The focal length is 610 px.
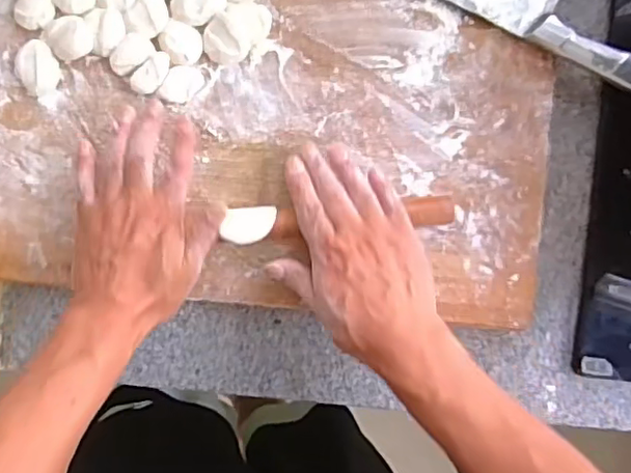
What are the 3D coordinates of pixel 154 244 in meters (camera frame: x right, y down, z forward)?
(-0.124, 0.005, 0.450)

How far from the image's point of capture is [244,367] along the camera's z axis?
1.843 ft

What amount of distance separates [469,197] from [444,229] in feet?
0.119

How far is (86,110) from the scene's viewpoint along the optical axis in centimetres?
49.2

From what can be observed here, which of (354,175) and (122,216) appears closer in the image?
(122,216)

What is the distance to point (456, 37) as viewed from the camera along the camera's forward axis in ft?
1.788

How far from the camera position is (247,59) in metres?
0.512

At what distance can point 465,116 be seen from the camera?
553mm

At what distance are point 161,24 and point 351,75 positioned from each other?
17.1cm

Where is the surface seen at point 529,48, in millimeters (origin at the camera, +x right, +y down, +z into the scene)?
(187, -169, 554)

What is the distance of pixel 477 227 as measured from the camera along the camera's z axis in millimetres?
565

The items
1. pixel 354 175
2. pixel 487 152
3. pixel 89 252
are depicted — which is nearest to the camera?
pixel 89 252

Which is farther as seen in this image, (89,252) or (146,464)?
(146,464)

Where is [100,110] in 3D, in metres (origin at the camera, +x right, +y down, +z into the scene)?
(-0.186, -0.108, 0.494)

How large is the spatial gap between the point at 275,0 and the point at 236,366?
329 millimetres

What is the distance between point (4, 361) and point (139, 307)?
0.584 feet

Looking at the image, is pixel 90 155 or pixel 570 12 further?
pixel 570 12

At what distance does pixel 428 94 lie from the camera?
54.6 cm

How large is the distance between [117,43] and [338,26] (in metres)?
0.194

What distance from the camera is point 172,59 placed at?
1.606 ft

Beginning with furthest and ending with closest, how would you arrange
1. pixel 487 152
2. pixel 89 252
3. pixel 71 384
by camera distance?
1. pixel 487 152
2. pixel 89 252
3. pixel 71 384

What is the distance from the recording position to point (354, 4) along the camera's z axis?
20.72 inches

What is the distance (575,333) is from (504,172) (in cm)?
16.8
